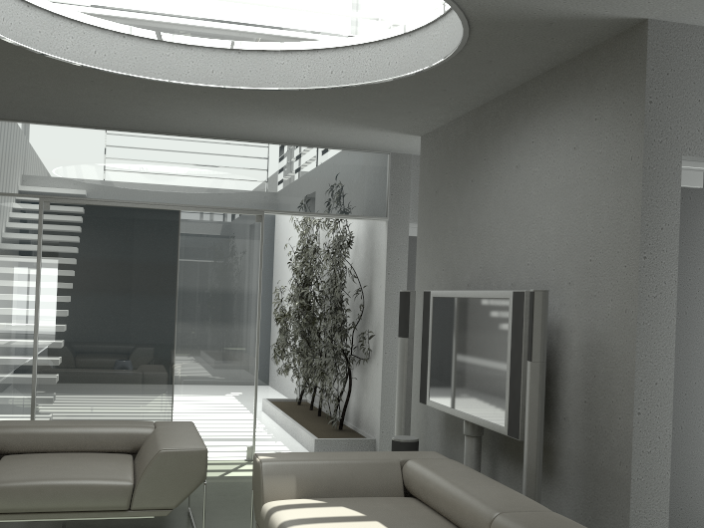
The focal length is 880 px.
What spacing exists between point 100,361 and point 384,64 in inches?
138

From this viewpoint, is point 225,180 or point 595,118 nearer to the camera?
point 595,118

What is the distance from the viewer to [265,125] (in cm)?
683

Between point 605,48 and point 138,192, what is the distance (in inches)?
167

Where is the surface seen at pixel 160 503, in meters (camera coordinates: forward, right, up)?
(4.58, -1.00, -1.25)

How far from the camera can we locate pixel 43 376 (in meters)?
7.03

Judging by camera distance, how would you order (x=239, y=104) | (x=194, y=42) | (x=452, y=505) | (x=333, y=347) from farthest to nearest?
(x=333, y=347) → (x=239, y=104) → (x=194, y=42) → (x=452, y=505)

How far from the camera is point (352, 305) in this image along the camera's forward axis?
8.88 m

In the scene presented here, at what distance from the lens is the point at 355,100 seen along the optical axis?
585 cm

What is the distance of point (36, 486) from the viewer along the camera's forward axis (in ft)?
14.5

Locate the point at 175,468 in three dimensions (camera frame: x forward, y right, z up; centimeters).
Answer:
(460, -93, -107)

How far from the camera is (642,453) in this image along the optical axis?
155 inches

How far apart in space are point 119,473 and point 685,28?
356 centimetres

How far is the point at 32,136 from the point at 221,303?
6.54 ft

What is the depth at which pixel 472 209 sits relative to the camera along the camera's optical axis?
591 cm

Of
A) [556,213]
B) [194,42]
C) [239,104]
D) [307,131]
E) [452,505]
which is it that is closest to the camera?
[452,505]

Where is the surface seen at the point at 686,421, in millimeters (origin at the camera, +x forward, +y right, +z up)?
(4177, 1598, -755)

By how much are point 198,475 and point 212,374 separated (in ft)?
9.03

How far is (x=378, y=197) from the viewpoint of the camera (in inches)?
307

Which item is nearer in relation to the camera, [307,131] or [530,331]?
[530,331]

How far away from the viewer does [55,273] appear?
707cm

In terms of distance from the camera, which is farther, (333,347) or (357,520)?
(333,347)

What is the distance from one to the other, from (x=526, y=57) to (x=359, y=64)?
1133mm
